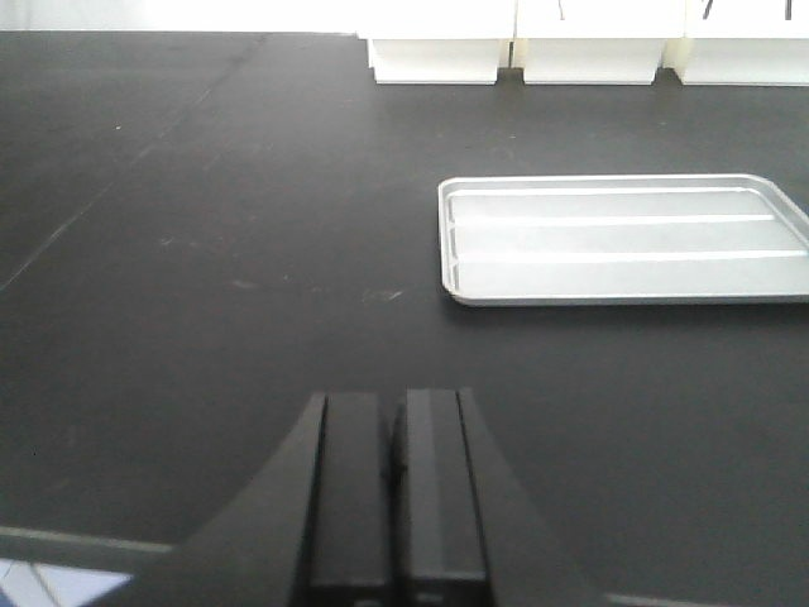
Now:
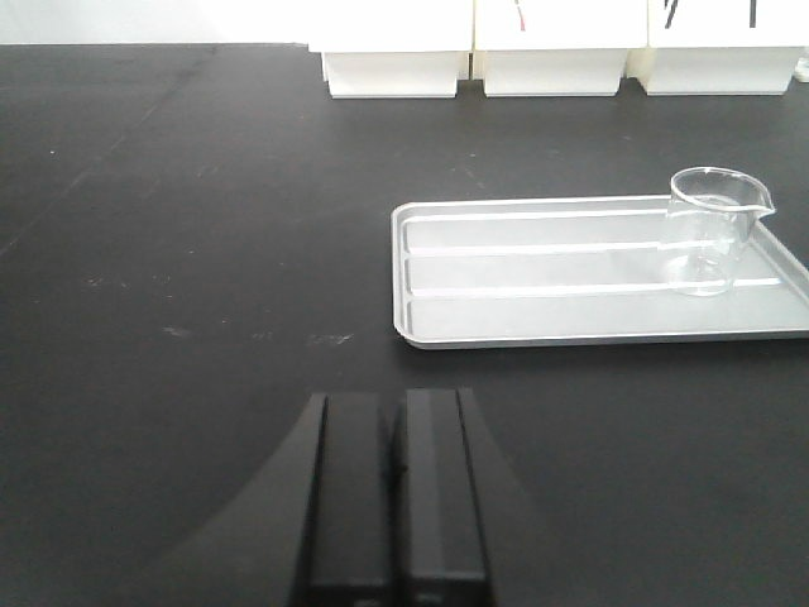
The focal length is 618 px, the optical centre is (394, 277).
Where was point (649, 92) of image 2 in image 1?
[684, 82]
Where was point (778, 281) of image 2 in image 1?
[803, 253]
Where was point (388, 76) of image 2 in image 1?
[432, 63]
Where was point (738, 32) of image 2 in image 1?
[774, 24]
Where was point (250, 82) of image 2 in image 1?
[299, 68]
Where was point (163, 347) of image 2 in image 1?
[232, 297]
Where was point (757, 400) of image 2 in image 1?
[781, 355]
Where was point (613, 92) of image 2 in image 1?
[650, 82]
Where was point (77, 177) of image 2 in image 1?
[143, 151]
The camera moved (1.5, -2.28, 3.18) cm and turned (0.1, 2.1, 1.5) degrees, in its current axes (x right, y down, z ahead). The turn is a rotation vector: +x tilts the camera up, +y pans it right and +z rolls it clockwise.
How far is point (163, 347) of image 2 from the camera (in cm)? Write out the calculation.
In image 1: (232, 297)
Lens distortion: small
Without the rotation = (232, 297) rotated by (-0.1, -2.1, -1.5) degrees = (208, 303)
Disparity in x = 208 - 163 = 45 px
Pixels from centre = 208 - 394 = -186 px
Depth = (focal length * move right - pixels from centre * move ahead) / disparity = (618 * 1.5 - (-186) * 3.18) / 45 = (927 - (-591.48)) / 45 = 1518.48 / 45 = 33.7 cm
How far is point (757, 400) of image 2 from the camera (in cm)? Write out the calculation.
In image 1: (781, 355)
Lens distortion: small
Without the rotation = (781, 355) rotated by (-0.1, -2.1, -1.5) degrees = (752, 345)
Disparity in y = 345 - 400 = -55 px
Pixels from centre = 345 - 277 = 68 px
Depth = (focal length * move down - pixels from centre * move ahead) / disparity = (618 * (-2.28) - 68 * 3.18) / (-55) = (-1409.04 - 216.24) / (-55) = -1625.28 / (-55) = 29.6 cm
